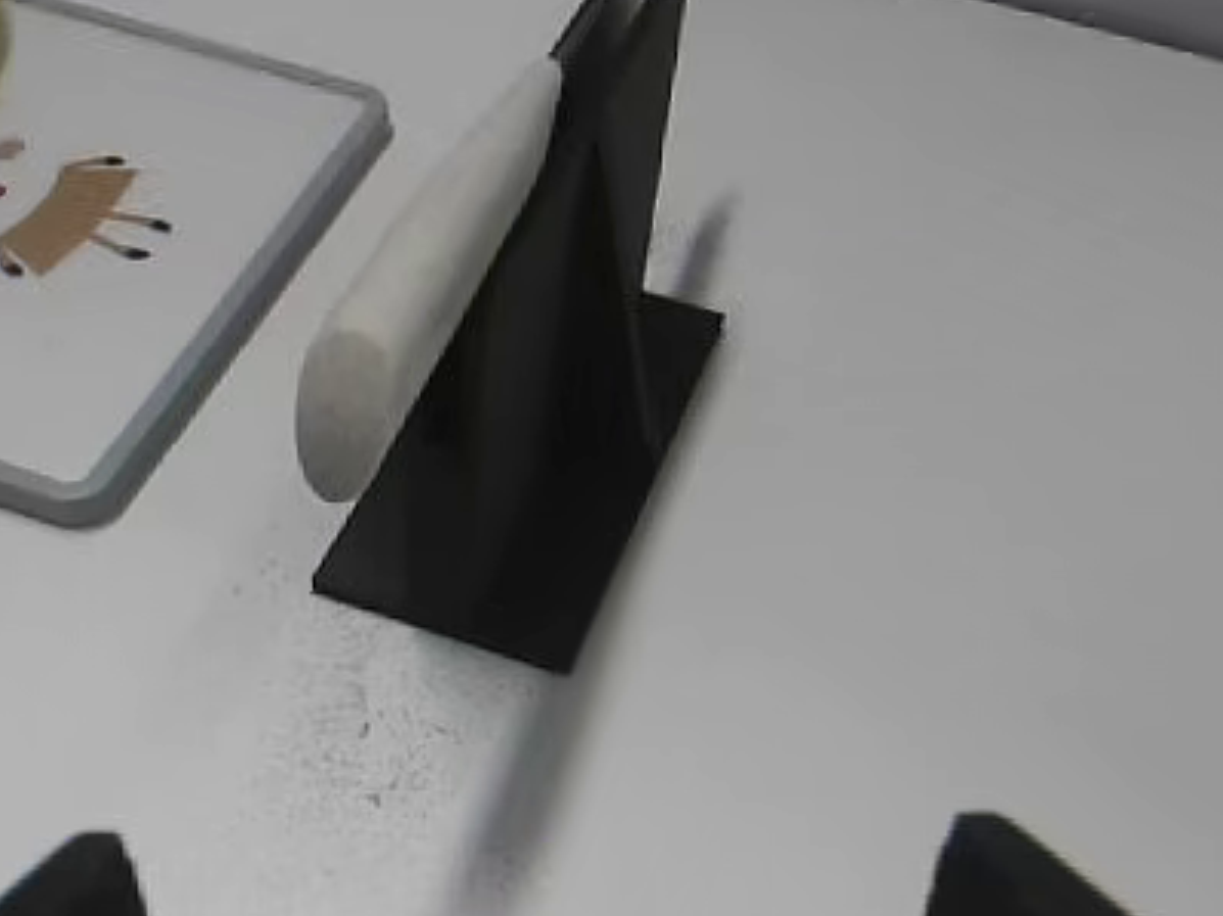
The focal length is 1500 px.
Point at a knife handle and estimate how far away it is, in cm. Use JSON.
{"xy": [375, 353], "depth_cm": 26.6}
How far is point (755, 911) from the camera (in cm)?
36.7
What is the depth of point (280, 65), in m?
0.553
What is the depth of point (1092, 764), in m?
0.398
